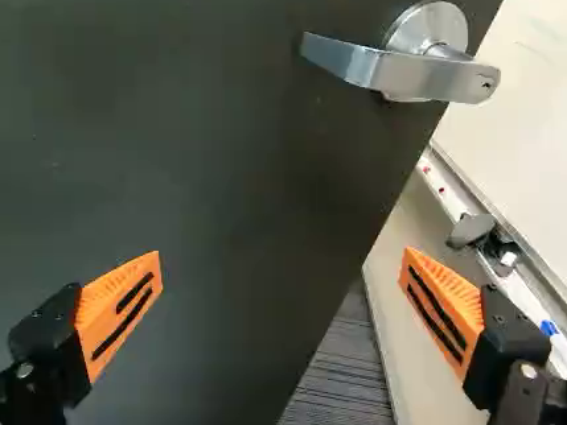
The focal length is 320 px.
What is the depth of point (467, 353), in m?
0.12
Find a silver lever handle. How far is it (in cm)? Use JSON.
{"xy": [424, 65], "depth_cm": 17.8}
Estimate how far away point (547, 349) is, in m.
0.10
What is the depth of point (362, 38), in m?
0.23
